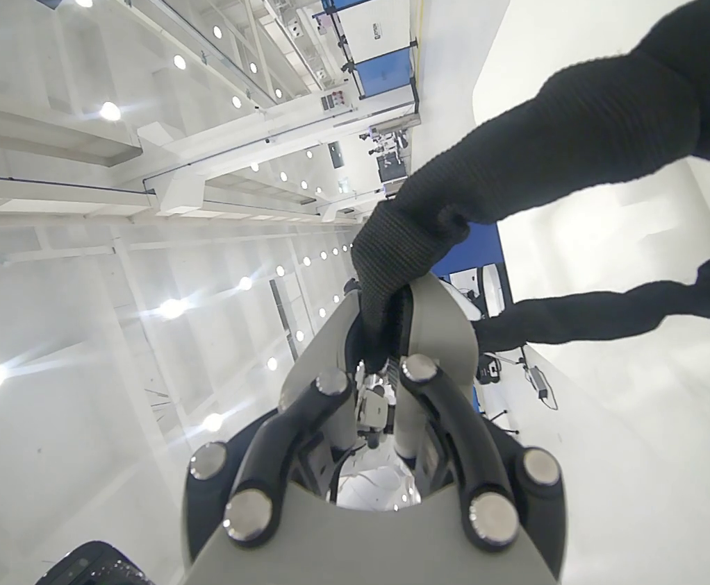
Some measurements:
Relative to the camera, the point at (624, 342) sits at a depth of 38.1 cm.
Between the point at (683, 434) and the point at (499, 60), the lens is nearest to the point at (683, 434).
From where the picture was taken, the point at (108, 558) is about 44.8 cm away.
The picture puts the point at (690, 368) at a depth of 28.0 cm.
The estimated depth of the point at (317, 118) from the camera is 573.7 cm.
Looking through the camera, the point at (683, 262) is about 25.4 cm away.
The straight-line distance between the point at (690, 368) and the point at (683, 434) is 8.1 cm.
